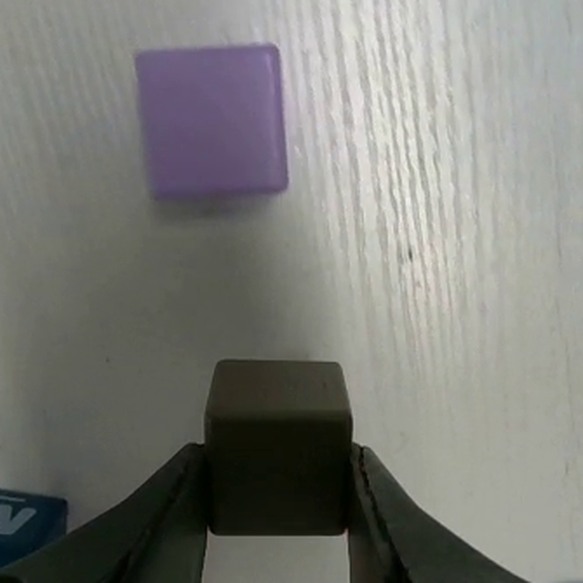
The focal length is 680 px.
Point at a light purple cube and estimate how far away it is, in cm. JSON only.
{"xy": [213, 115], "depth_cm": 14.0}
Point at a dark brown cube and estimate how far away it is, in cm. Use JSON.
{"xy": [279, 427], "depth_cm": 13.1}
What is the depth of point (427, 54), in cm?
16.6
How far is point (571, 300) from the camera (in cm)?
18.7
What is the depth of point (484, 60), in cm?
16.7
